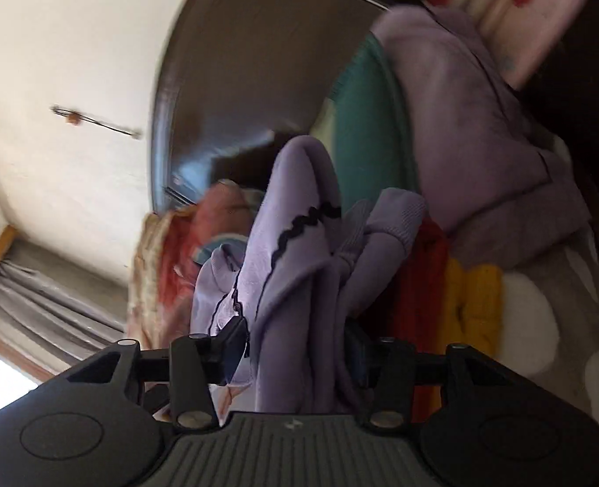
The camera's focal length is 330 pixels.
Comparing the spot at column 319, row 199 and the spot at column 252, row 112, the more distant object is the spot at column 252, row 112.
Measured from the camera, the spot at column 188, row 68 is 59.9cm away.
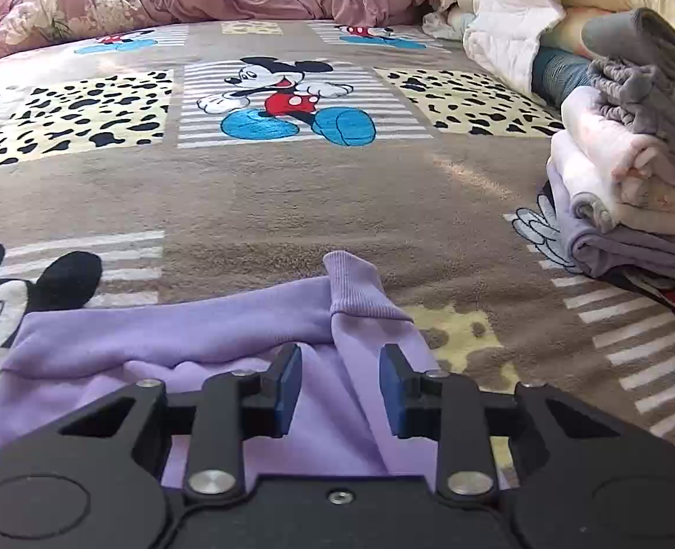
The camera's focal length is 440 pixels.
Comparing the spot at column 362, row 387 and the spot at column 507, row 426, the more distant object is the spot at column 362, row 387.
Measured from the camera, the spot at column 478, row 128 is 55.6cm away.
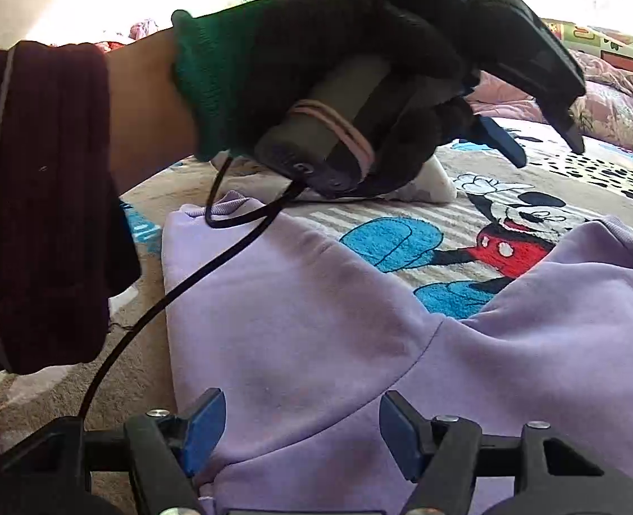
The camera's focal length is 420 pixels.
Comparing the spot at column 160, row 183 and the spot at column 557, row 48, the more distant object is the spot at column 160, row 183.
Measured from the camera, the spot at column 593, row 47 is 123.3cm away.
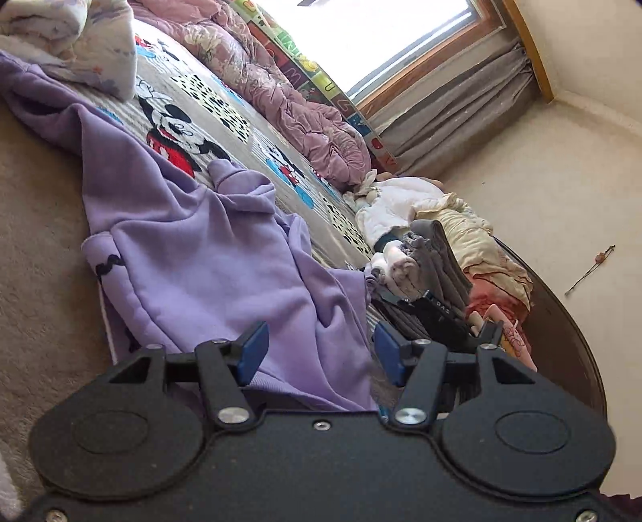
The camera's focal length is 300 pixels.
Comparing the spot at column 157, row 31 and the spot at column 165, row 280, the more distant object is the spot at column 157, row 31.
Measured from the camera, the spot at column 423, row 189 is 137.8cm away.
